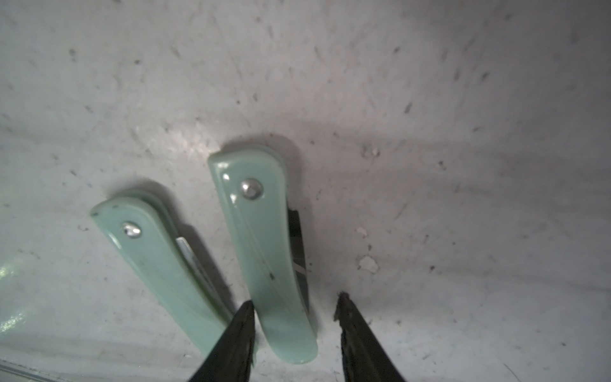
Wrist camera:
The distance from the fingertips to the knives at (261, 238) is 4 cm.
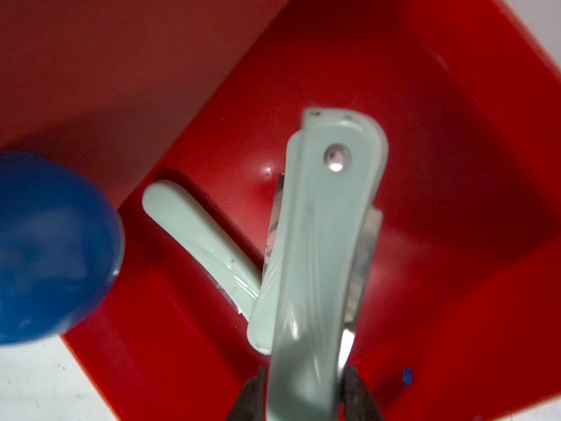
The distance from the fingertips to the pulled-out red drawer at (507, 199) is 10 cm.
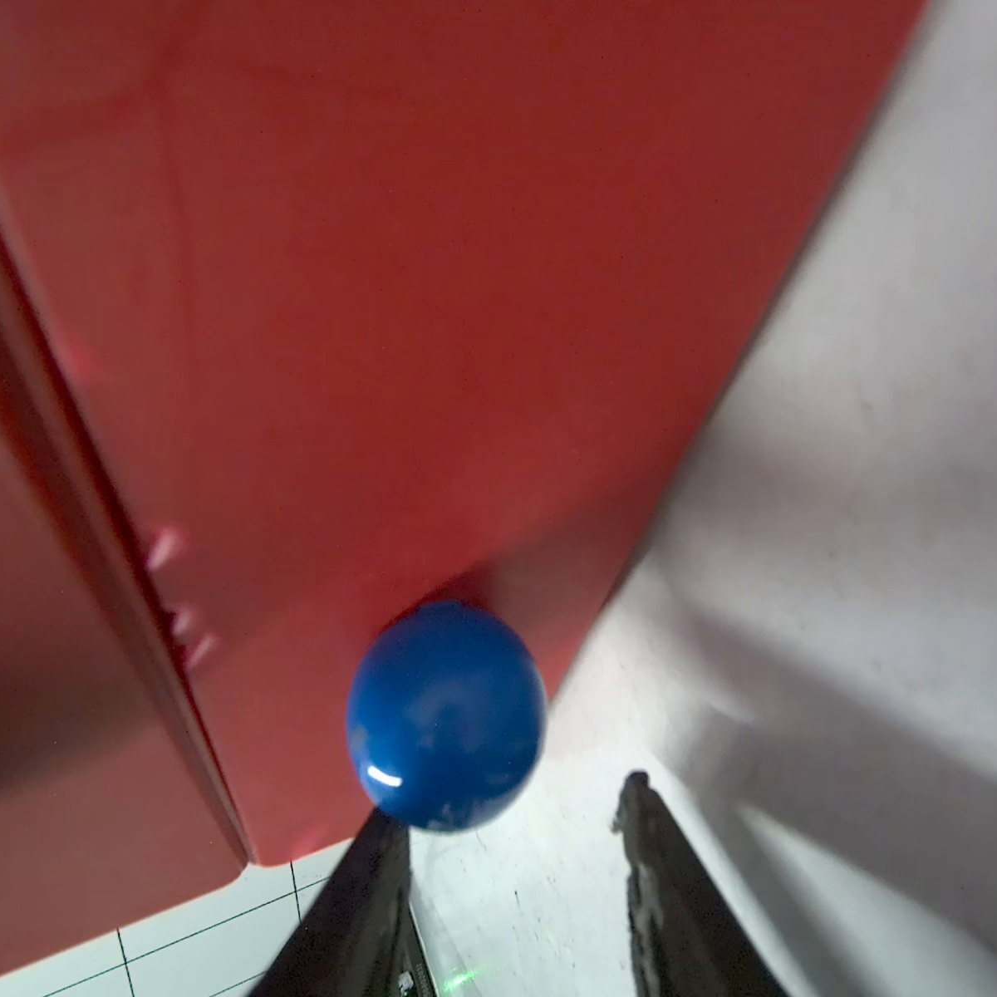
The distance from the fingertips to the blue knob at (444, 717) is 3 cm.
